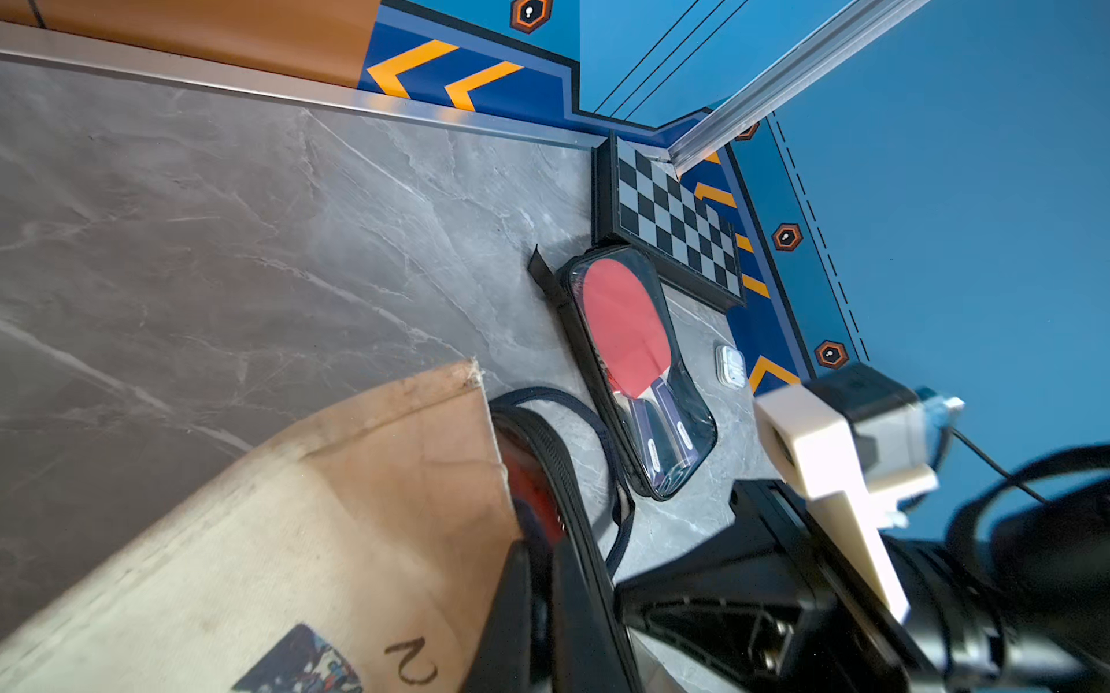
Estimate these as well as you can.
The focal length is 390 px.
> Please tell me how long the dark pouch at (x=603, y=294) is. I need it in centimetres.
Approximately 28.5 cm.
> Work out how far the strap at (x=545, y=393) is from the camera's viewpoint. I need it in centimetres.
It's about 40.3 cm away.
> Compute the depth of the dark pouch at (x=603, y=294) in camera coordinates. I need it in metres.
Around 0.455 m.
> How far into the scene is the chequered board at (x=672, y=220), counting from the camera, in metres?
Maybe 0.584 m.
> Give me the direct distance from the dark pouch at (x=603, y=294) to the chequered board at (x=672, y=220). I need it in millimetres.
They're about 215 mm apart.
